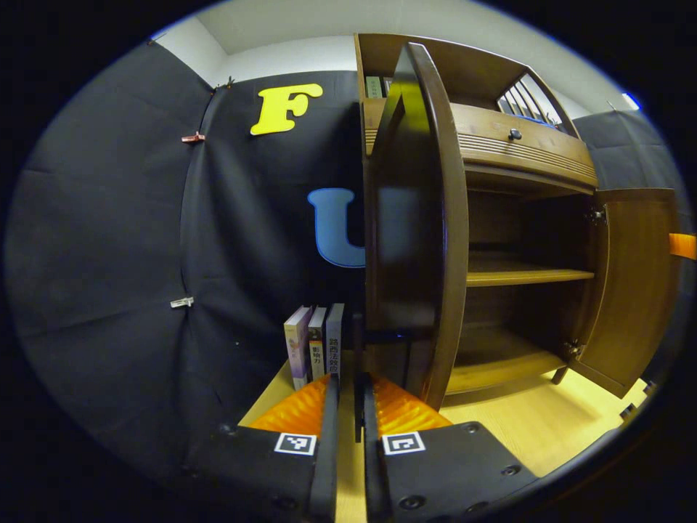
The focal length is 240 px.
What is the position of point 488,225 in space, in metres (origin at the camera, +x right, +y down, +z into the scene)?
(0.454, -0.135, 0.651)

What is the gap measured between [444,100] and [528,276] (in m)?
0.437

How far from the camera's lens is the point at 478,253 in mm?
657

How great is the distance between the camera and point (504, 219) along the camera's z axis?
2.120 ft

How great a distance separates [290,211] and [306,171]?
0.176 meters

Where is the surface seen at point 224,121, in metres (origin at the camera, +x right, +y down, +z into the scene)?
(-0.524, -0.677, 0.710)

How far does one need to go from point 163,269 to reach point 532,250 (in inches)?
49.21

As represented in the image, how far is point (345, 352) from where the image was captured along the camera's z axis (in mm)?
567

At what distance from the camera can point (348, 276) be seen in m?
0.804

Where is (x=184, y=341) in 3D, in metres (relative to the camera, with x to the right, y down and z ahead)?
(-0.634, 0.349, 0.684)

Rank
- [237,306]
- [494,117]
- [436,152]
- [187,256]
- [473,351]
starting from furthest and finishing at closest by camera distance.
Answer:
[237,306], [187,256], [473,351], [494,117], [436,152]

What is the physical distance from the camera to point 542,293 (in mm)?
572

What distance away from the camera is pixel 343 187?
0.768 meters

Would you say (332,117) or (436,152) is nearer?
(436,152)

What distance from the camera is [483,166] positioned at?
1.082 ft

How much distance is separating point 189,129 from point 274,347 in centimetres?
108.3

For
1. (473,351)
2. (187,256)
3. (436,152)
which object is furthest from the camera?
(187,256)

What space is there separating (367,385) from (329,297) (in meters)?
0.713

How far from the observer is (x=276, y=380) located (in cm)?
59.9

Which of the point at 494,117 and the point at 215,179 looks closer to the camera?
the point at 494,117

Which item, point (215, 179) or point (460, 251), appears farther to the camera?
point (215, 179)

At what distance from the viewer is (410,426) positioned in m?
0.069

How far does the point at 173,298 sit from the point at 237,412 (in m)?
0.722
